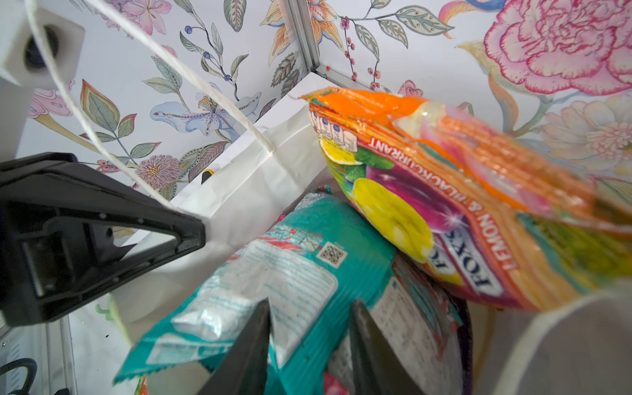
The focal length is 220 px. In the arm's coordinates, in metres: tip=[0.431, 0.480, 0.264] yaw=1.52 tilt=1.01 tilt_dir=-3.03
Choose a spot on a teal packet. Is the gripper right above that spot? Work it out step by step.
Teal packet: pixel (307, 260)
Where the gripper would land: (305, 313)
Offset right in the picture: about 0.000 m
Offset up in the picture: about 0.021 m
Picture right, in the arm's axes = (cos(yaw), sin(yaw)) = (cos(1.52), sin(1.52)) = (0.051, 0.999)
Picture up, in the arm's axes = (-sin(yaw), cos(yaw)) = (-0.999, 0.051)
Move = offset right * picture right + offset up * picture up = 0.000 * (0.051, 0.999) + 0.021 * (-0.999, 0.051) = (-0.021, 0.001) m
Goal = tip + move = (0.431, 0.480) + (-0.021, 0.001) = (0.410, 0.481) m
Length of the move = sqrt((-0.021)^2 + 0.001^2) = 0.021 m
Lined up (within 0.02 m)? 0.021 >= 0.02, so no
